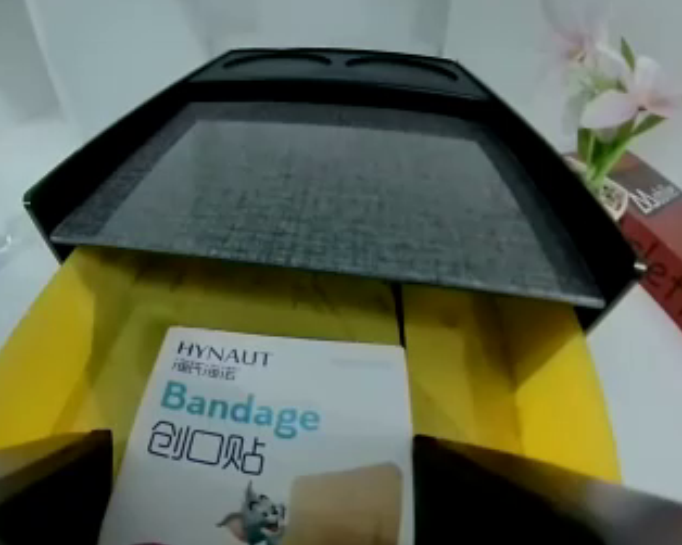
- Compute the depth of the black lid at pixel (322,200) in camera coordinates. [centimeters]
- 11.7 centimetres
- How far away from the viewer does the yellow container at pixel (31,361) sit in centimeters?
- 7.8 centimetres
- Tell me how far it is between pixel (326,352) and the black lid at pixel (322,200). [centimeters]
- 5.3 centimetres
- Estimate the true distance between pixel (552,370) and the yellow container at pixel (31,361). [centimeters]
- 18.5 centimetres
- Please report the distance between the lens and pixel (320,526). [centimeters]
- 7.5 centimetres
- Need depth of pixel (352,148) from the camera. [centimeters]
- 14.8 centimetres
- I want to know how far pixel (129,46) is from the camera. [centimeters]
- 21.8 centimetres
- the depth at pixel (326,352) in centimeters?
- 10.7 centimetres
